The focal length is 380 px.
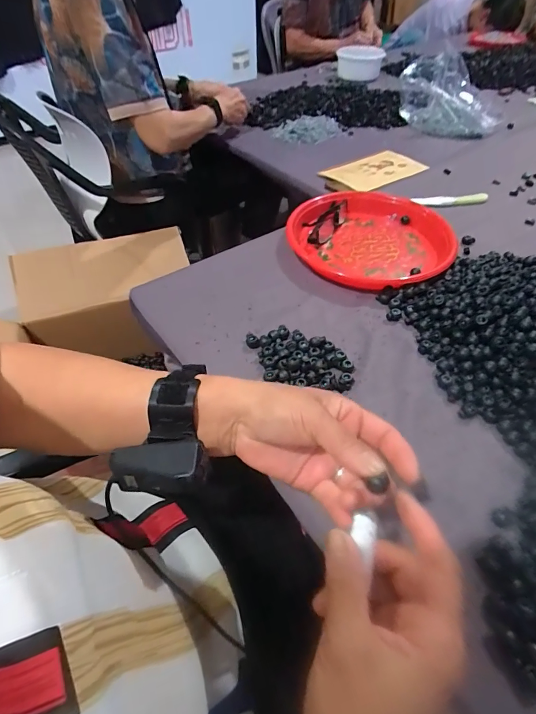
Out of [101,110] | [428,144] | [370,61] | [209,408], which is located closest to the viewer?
[209,408]

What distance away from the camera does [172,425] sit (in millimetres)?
284

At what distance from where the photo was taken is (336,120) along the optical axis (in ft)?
3.506

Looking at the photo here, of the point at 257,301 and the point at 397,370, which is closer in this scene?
the point at 397,370

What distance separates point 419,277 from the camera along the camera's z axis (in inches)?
20.95

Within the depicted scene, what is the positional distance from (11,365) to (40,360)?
1.9 centimetres

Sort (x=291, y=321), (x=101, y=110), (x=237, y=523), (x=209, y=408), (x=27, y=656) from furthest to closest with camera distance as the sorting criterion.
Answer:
(x=101, y=110)
(x=291, y=321)
(x=237, y=523)
(x=209, y=408)
(x=27, y=656)

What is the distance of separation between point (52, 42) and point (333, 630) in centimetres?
99.3

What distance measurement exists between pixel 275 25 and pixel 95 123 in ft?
4.576

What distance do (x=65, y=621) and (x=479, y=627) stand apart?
0.942ft

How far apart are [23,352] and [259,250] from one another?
0.391 metres

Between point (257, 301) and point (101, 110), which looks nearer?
point (257, 301)

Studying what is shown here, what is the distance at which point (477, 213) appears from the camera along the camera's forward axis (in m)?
0.704

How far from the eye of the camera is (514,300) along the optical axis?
0.457m

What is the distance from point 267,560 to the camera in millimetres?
428

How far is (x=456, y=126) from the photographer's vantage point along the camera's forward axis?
1015 millimetres

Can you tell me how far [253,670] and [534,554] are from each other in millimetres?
249

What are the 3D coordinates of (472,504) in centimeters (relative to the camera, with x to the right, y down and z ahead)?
(18.7, 13.5, 34.8)

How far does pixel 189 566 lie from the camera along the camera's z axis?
1.153 feet

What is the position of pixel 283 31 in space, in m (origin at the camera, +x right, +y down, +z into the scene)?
(0.070, -1.492, 1.744)

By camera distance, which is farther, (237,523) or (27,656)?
(237,523)

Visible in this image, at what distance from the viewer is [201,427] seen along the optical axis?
0.943ft

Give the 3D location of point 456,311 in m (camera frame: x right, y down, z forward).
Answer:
(0.233, -0.056, 0.472)
